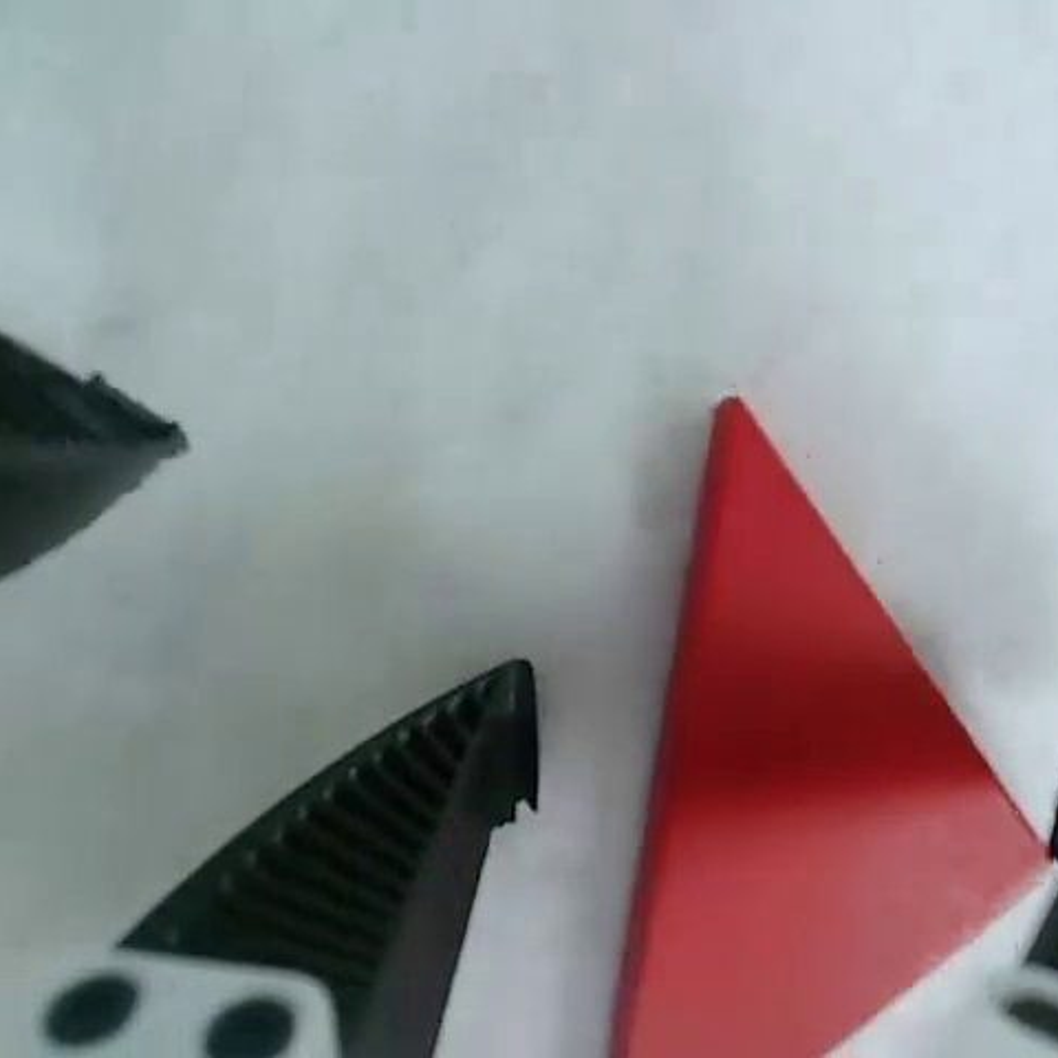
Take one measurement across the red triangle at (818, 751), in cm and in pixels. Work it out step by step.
True size ≈ 5.0 cm
Edges: (665, 727), (998, 781)
Apparent size = sqrt((998 - 665)^2 + (781 - 727)^2) = 337 px
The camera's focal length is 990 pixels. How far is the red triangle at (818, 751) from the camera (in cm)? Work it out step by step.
Distance = focal length * true size / apparent size = 990 * 5.0 / 337 = 14.7 cm
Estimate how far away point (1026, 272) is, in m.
0.144
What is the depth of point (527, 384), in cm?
13.5
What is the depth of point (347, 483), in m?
0.133
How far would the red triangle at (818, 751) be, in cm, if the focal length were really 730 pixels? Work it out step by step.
Distance = focal length * true size / apparent size = 730 * 5.0 / 337 = 10.8 cm
